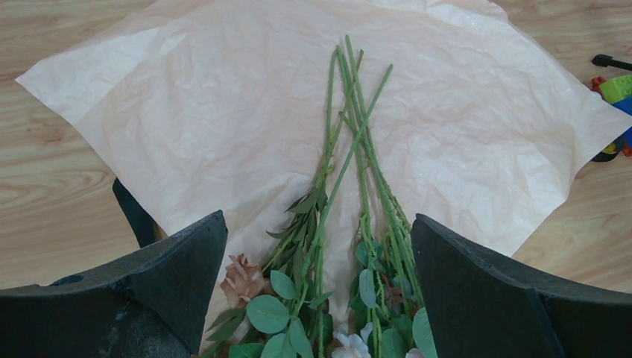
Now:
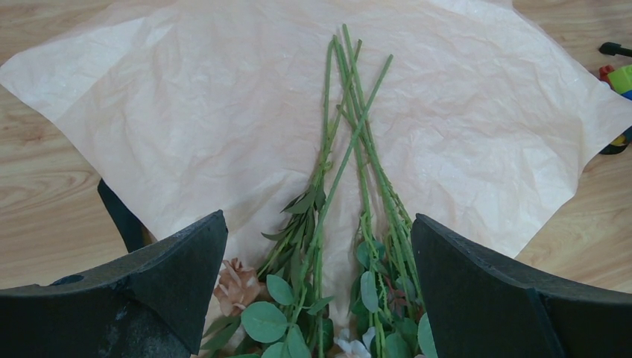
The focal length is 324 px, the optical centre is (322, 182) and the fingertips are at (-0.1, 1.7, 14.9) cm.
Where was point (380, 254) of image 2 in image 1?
[378, 254]
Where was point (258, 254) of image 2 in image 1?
[262, 251]
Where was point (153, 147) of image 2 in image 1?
[165, 149]
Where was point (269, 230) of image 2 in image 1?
[273, 228]
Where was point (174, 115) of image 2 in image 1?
[186, 119]
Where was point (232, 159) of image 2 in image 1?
[240, 161]
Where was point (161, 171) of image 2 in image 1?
[172, 172]
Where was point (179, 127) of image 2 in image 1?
[190, 131]
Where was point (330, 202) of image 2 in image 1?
[332, 203]
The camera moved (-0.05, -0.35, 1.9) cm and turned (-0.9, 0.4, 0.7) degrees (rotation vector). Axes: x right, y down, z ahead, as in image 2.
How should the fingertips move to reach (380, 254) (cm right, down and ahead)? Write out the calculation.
In image 1: (378, 254)
Lens distortion: small
Without the rotation = (378, 254) rotated by (0.9, -0.4, -0.7) degrees = (376, 248)
Shift in y = 248 − 254 = -6 px, too small to triangulate
Depth ≈ 33.8 cm
Right of the camera = (x − centre x) × depth ÷ focal length = (380 − 322) × 33.8 ÷ 324 = 6.1 cm
Down from the camera = (y − centre y) × depth ÷ focal length = (254 − 182) × 33.8 ÷ 324 = 7.5 cm
Offset = (right, down, depth) − fingertips = (6.1, 7.5, 33.8) − (-0.1, 1.7, 14.9) = (6.2, 5.8, 18.9) cm
Between the fingers? no
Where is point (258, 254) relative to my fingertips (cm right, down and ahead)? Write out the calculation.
In image 1: (262, 251)
Lens distortion: small
Without the rotation = (262, 251) rotated by (0.9, -0.4, -0.7) degrees = (261, 247)
Shift in y = 247 − 254 = -7 px, too small to triangulate
Depth ≈ 32.7 cm
Right of the camera = (x − centre x) × depth ÷ focal length = (258 − 322) × 32.7 ÷ 324 = -6.5 cm
Down from the camera = (y − centre y) × depth ÷ focal length = (254 − 182) × 32.7 ÷ 324 = 7.3 cm
Offset = (right, down, depth) − fingertips = (-6.5, 7.3, 32.7) − (-0.1, 1.7, 14.9) = (-6.4, 5.6, 17.8) cm
Between the fingers? no
